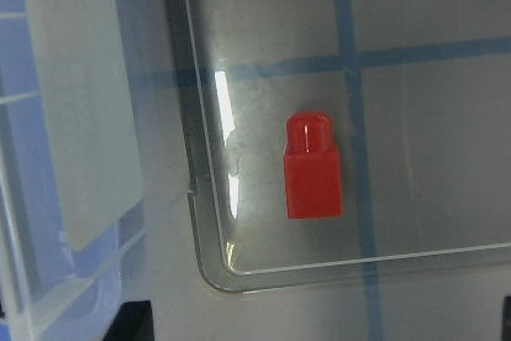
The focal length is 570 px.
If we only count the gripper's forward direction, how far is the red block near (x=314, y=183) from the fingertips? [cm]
15.7
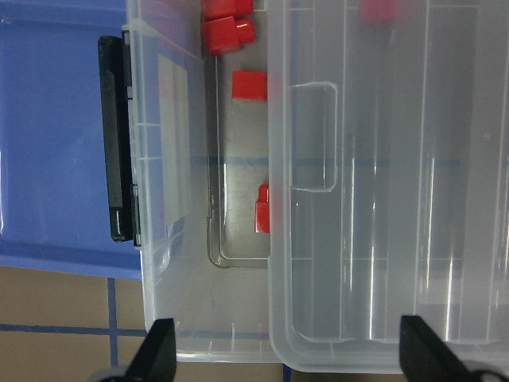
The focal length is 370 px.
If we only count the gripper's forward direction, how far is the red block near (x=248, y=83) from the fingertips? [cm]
27.0
